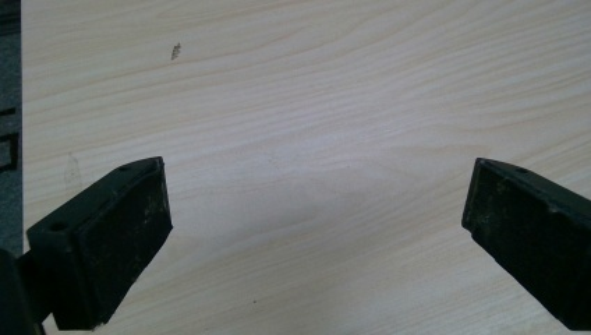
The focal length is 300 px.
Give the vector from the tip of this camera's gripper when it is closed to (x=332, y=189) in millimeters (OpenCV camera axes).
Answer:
(14, 7, 79)

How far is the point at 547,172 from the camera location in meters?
0.200

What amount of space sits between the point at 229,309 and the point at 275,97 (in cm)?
13.9

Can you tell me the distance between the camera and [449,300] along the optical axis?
0.170 m

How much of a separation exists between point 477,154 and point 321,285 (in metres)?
0.137

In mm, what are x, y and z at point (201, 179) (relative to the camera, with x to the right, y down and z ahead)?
(-59, 8, 191)

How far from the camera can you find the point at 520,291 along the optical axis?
0.173m

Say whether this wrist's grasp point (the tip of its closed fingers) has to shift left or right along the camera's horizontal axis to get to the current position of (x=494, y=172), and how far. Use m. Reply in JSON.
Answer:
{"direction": "right", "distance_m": 0.044}

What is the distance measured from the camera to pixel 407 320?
0.166 meters

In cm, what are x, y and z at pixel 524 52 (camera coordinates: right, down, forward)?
(18.3, -9.1, 23.7)

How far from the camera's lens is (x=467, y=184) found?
19.5 centimetres

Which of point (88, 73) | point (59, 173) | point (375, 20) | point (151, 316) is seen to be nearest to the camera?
point (151, 316)

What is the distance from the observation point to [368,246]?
7.07 inches

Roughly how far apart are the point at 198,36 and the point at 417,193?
7.72 inches

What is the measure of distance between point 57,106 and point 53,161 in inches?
1.62

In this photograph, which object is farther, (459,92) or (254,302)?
(459,92)

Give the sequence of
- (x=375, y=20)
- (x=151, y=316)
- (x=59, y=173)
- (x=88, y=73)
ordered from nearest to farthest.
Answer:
(x=151, y=316)
(x=59, y=173)
(x=88, y=73)
(x=375, y=20)

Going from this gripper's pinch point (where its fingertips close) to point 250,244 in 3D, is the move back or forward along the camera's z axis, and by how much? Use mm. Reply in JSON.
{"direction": "forward", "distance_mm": 65}

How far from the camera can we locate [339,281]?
17.2 cm

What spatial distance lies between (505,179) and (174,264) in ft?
0.538

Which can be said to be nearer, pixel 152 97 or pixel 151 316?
pixel 151 316

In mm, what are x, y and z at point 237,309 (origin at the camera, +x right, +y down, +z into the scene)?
(-31, 78, 165)

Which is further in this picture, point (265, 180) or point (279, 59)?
point (279, 59)

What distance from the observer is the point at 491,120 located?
213 millimetres

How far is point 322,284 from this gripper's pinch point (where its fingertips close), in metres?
0.084

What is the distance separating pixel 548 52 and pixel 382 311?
240 mm

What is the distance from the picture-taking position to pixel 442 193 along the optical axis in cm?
19.3
